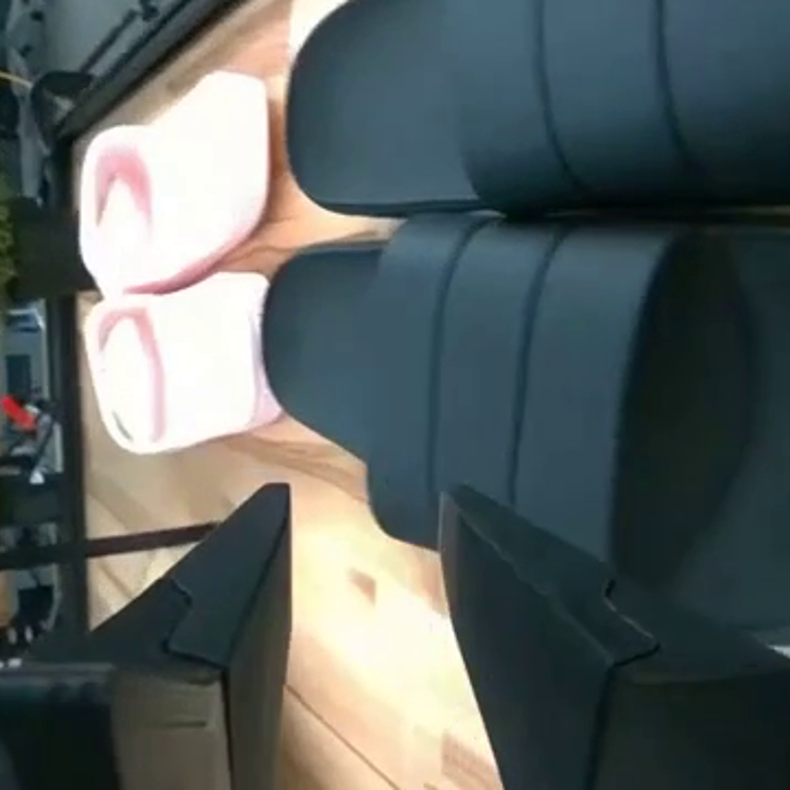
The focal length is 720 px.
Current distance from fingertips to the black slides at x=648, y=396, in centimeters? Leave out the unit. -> 7
